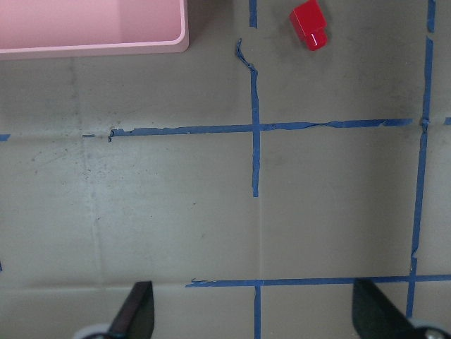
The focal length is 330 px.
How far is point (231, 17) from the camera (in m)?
0.441
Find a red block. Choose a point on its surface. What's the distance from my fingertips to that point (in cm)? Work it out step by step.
Where the fingertips would meet: at (251, 287), depth ~ 16.0 cm
Red block: at (307, 19), depth ~ 41.0 cm
Forward = object depth - fingertip depth = 41.0 - 16.0 = 25.0 cm
Right of the fingertips ~ 8.9 cm
Down from the fingertips ~ -24.5 cm
Total distance = sqrt(forward**2 + right**2 + down**2) = sqrt(25.0**2 + 8.9**2 + (-24.5)**2) = 36.1 cm
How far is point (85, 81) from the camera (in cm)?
46.0
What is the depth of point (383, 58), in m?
0.447
